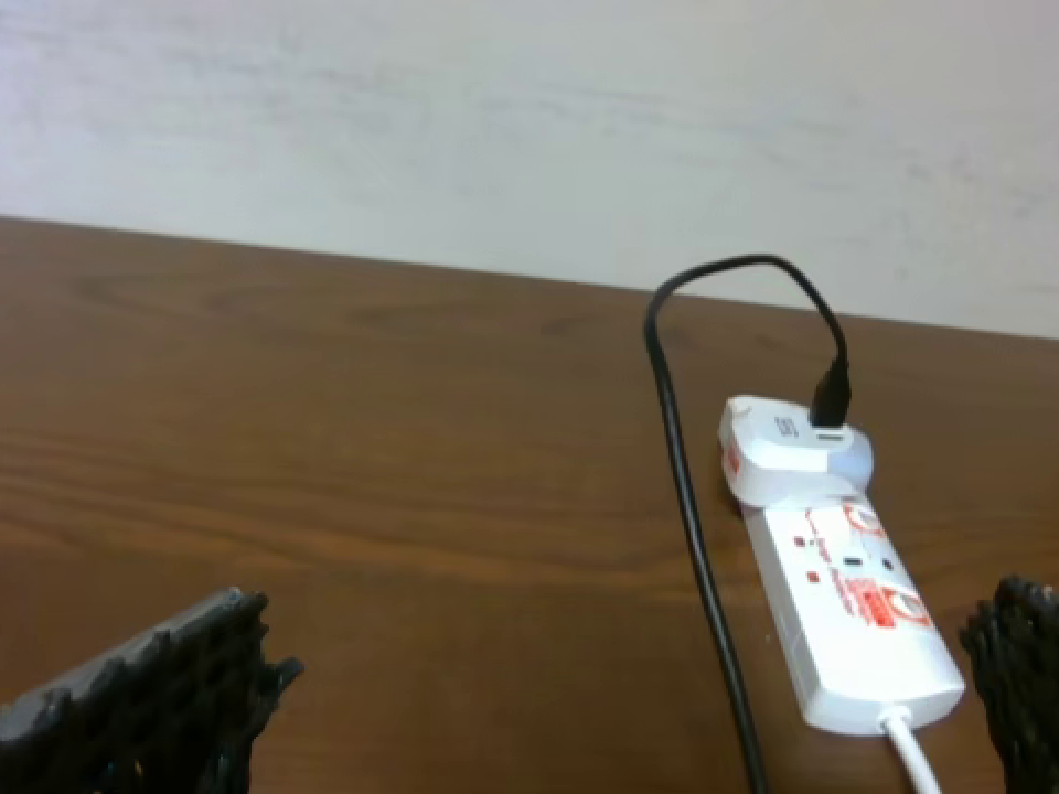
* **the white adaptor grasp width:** 6.4 cm
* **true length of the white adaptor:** 15.5 cm
